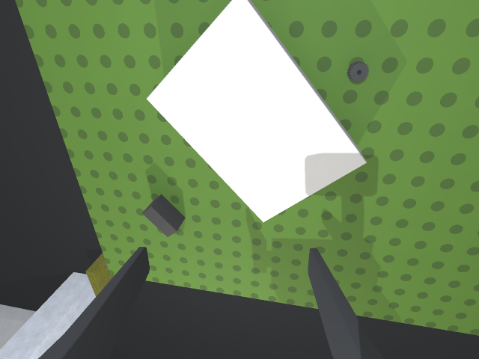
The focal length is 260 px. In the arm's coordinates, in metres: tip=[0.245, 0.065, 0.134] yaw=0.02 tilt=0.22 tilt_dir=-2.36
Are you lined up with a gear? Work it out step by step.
Gear: at (360, 72)
Where the gripper would land: (269, 124)
Gap right in the picture ≈ 0.108 m
Gap up in the picture ≈ 0.056 m
Picture right, in the arm's axes = (cos(yaw), sin(yaw)) = (cos(0.02), sin(0.02)) = (1.000, 0.020)
Picture up, in the arm's axes = (-sin(yaw), cos(yaw)) = (-0.020, 1.000)
Move = gap right * picture right + gap up * picture up = 0.108 * (1.000, 0.020) + 0.056 * (-0.020, 1.000) = (0.107, 0.058) m
New position = tip + move = (0.245, 0.065) + (0.107, 0.058) = (0.352, 0.123) m
Length of the move = sqrt(0.107^2 + 0.058^2) = 0.122 m
Lined up (within 0.02 m)? 0.122 >= 0.02, so no
